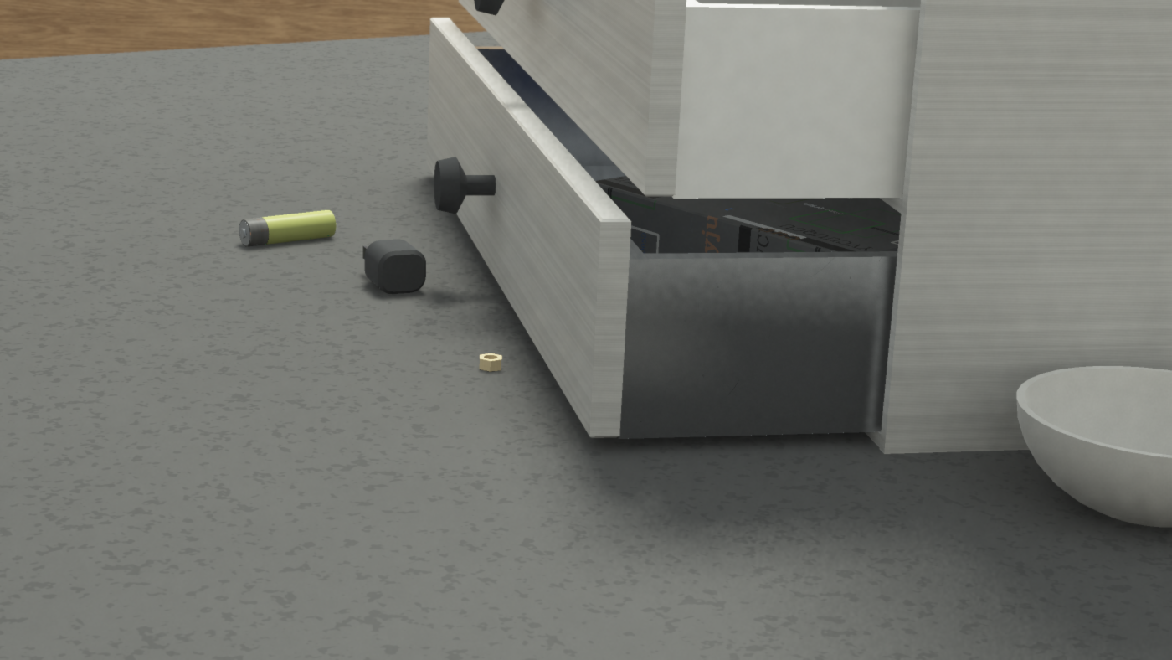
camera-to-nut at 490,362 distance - 935 millimeters
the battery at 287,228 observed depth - 1120 millimeters
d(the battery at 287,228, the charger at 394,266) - 105 millimeters
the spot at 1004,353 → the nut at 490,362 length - 223 millimeters
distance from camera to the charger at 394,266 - 1039 millimeters
